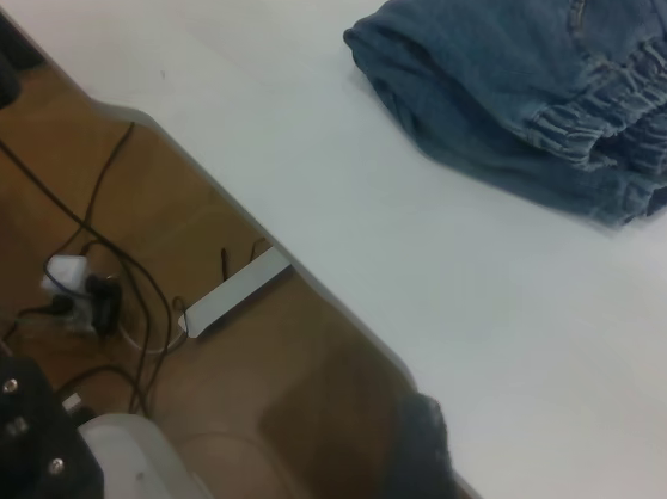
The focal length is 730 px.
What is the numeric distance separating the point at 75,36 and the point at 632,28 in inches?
17.92

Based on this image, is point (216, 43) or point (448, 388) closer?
point (448, 388)

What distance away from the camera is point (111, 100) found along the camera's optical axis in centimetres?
59.8

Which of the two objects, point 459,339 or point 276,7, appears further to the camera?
point 276,7

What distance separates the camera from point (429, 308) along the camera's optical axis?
469 millimetres

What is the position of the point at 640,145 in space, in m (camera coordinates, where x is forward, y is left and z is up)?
(0.480, -0.201, 0.069)

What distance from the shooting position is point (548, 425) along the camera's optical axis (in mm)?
426

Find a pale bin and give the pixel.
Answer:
(150, 481)

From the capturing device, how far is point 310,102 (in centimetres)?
57.1

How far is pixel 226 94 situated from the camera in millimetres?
585

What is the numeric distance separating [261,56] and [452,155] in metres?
0.191

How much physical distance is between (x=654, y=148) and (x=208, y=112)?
1.071 ft

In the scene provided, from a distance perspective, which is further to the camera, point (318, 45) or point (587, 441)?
point (318, 45)

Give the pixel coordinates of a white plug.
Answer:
(71, 277)

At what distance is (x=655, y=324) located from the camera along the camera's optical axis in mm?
448

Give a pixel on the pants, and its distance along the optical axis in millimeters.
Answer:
[531, 76], 498 millimeters

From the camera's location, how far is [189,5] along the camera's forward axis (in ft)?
2.122

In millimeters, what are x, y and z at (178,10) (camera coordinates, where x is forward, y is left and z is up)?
(645, 136, 212)

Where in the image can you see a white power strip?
[236, 295]

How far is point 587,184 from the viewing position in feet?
1.582

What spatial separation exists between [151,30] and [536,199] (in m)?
0.362
